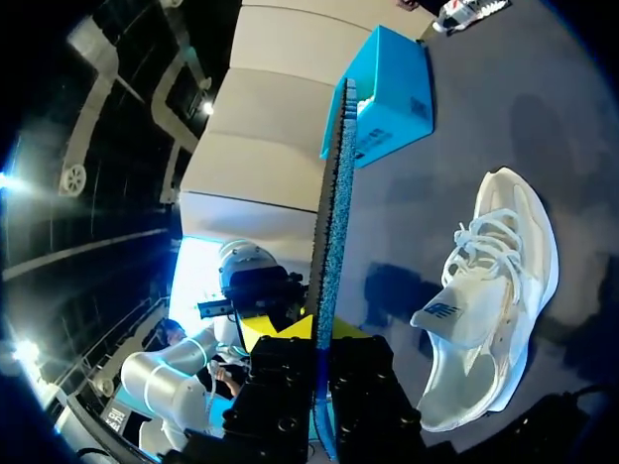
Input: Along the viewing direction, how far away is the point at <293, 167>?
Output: Depth: 1849 mm.
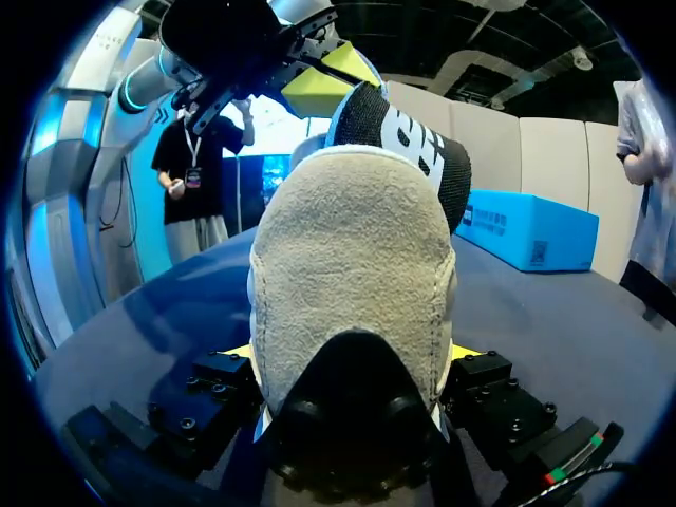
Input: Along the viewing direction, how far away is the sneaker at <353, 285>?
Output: Depth: 62 mm.
